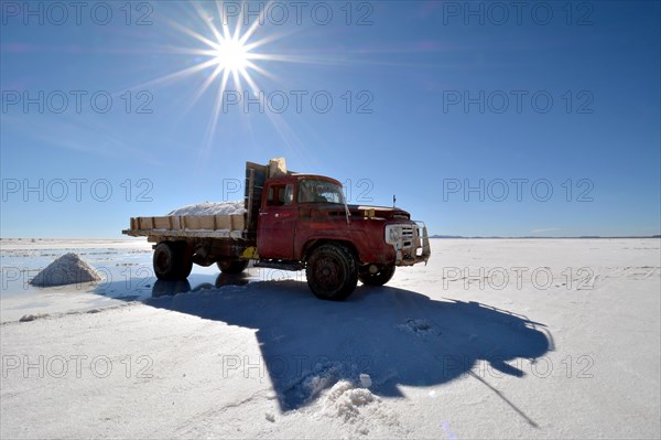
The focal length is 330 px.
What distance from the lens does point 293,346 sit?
4094mm

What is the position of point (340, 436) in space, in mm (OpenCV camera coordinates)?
(76, 1562, 2377)

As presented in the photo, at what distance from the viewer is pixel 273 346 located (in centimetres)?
413

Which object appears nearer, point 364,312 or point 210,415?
point 210,415

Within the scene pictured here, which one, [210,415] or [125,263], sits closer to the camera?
[210,415]

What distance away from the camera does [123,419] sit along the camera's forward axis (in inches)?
102

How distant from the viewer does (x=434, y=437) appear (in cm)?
238

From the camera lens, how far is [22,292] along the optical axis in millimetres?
8219

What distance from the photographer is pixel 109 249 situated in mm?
32031

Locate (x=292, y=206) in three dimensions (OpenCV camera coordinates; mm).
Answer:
(-834, -290, 7211)

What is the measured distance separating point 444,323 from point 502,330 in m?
0.83

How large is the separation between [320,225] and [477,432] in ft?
15.5

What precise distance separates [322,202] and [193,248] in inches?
208

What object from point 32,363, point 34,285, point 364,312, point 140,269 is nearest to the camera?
point 32,363

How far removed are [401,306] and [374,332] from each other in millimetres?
1701

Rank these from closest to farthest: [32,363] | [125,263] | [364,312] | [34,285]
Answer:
[32,363] < [364,312] < [34,285] < [125,263]

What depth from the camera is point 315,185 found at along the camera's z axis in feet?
24.4

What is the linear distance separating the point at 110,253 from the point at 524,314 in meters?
29.1

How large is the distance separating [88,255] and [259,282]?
823 inches

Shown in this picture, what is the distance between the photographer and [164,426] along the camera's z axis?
248 centimetres

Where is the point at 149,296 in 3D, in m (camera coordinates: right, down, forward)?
(-4.33, 1.82, 7.86)

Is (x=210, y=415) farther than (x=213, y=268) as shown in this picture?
No

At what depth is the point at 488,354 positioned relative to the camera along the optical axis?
400 cm
